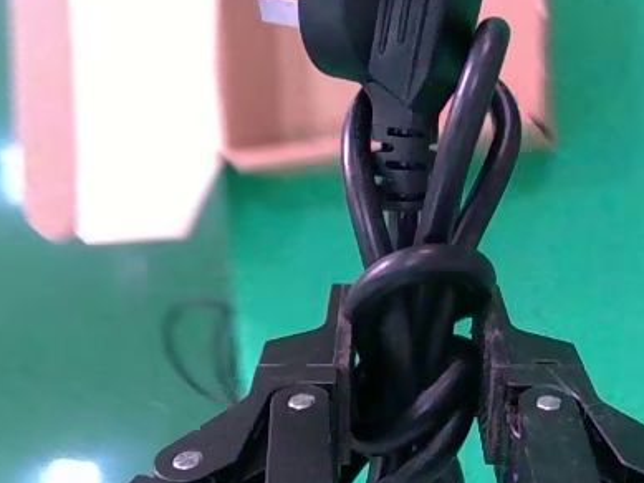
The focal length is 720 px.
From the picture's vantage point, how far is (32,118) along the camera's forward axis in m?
0.564

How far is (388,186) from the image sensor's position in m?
0.154

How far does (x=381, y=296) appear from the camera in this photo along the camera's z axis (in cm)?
14.1

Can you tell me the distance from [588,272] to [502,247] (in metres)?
0.049

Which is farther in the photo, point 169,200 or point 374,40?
point 169,200

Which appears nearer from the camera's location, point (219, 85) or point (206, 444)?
point (206, 444)

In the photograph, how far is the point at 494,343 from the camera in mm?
136

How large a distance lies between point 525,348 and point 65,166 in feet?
1.577

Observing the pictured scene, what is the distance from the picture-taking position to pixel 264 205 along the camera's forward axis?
467mm

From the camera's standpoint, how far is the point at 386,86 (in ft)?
0.484

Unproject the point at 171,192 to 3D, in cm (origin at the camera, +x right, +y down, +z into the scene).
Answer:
(-9.9, -3.1, 49.1)

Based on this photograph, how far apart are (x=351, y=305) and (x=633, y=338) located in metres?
0.277

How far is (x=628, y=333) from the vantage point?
0.367 metres

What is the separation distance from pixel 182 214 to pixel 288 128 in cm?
9.1

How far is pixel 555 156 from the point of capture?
1.269ft

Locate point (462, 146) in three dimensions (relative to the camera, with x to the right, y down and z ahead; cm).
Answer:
(2.8, -1.9, 14.2)

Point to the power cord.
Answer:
(409,382)
